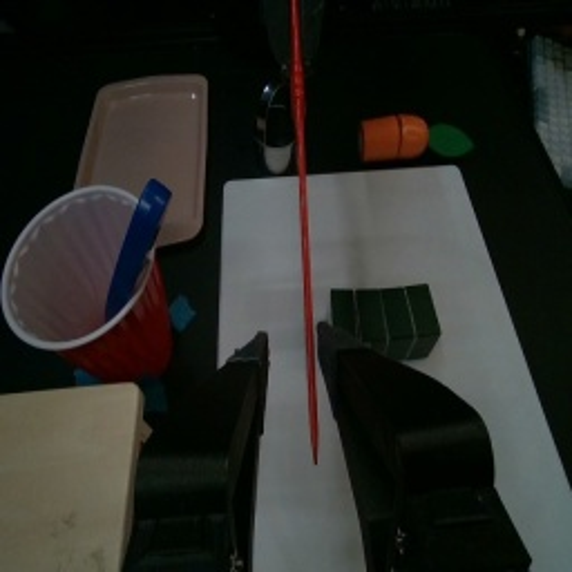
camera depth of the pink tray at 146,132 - 45.4 centimetres.
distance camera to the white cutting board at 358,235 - 38.4 centimetres.
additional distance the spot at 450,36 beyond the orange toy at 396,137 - 13.3 centimetres.
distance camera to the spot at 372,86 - 49.5 centimetres.
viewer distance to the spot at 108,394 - 20.1 centimetres.
